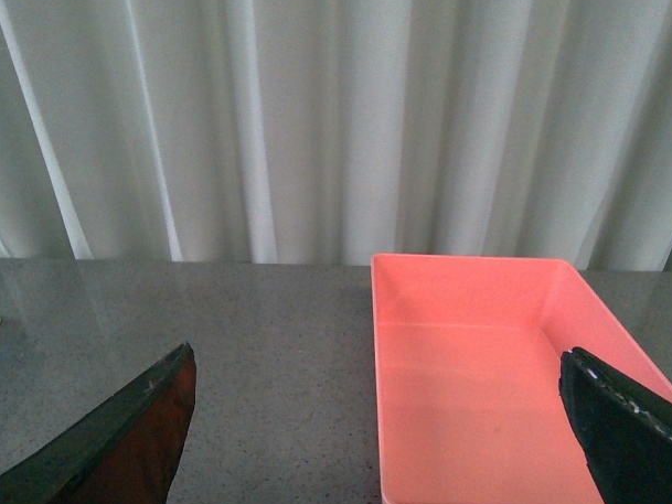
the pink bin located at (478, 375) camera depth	0.51 meters.
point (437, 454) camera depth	0.41 meters.
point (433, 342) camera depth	0.56 meters.
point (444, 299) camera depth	0.58 meters.
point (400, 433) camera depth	0.43 meters.
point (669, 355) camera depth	0.55 meters.
